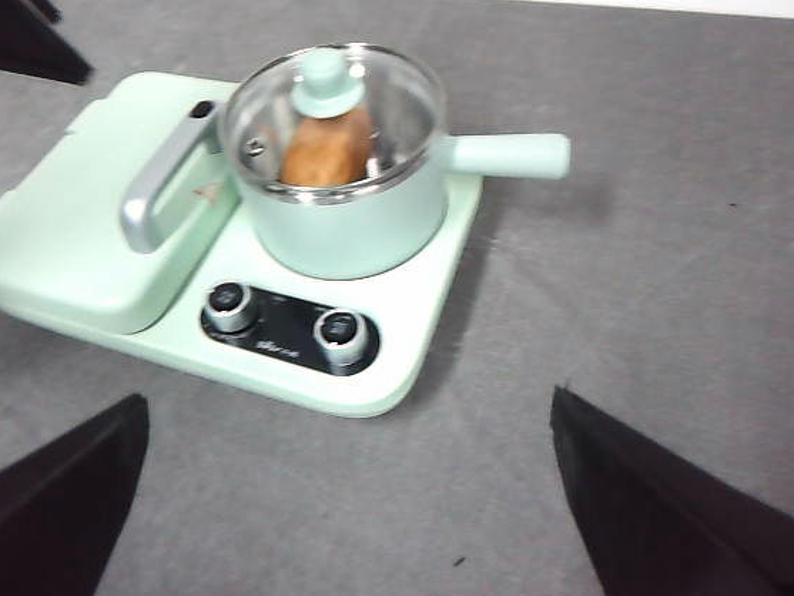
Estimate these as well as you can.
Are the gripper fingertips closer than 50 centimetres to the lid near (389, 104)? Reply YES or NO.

YES

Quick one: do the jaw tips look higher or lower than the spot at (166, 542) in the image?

higher

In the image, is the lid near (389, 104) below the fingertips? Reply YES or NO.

NO

